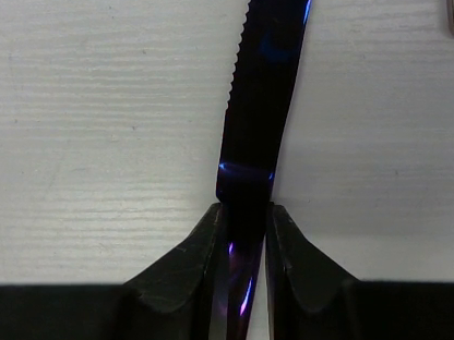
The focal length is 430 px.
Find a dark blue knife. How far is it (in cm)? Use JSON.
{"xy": [266, 65], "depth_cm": 13.1}
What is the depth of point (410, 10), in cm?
12.7
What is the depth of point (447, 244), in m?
0.15
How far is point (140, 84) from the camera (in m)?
0.14
